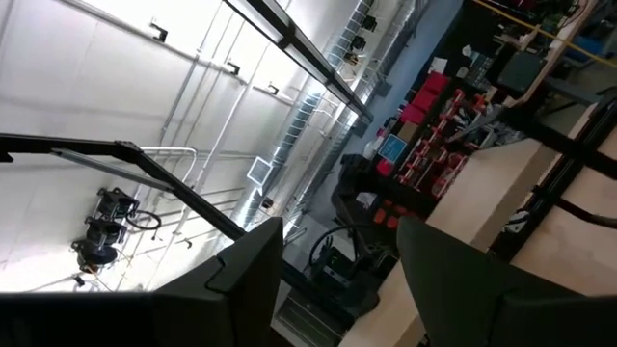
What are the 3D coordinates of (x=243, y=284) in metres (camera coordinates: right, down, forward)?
(-0.014, 0.022, 0.064)

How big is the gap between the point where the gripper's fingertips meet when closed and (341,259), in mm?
388

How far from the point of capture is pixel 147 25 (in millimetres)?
2151

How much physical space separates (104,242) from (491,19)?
5.385m

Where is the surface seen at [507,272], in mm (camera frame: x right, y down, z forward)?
(41, 20, 65)

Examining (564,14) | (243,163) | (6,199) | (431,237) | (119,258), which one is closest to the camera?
(431,237)

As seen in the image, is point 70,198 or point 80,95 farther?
point 70,198

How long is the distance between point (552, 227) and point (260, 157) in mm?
3907

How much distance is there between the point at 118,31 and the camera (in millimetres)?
2009

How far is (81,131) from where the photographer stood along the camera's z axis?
2.155m

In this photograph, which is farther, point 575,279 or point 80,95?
point 80,95

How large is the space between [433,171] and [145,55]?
2271 mm

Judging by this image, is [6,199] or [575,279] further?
[6,199]

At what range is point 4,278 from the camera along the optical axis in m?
2.169

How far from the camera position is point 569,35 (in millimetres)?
1849

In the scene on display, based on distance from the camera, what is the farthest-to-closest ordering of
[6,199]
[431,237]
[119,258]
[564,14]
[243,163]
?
[243,163] > [119,258] > [564,14] > [6,199] > [431,237]

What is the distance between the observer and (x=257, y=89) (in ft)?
11.644

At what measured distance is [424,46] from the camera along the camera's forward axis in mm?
4757

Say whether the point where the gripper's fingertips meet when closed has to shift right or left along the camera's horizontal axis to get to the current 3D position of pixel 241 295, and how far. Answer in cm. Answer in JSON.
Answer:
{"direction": "left", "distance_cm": 2.4}

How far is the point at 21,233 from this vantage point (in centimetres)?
211.3

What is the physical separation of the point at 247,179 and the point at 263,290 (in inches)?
173.08

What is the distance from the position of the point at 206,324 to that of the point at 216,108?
132.36 inches

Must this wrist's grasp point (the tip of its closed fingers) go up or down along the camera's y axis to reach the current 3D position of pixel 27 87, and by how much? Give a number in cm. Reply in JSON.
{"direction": "up", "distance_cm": 52.1}

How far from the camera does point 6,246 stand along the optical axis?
2064mm

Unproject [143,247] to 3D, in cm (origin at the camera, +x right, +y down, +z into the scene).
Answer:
(-171.8, 73.6, 319.8)

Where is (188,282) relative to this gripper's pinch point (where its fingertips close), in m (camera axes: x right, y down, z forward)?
(-0.035, 0.003, -0.047)

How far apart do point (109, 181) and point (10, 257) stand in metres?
0.776
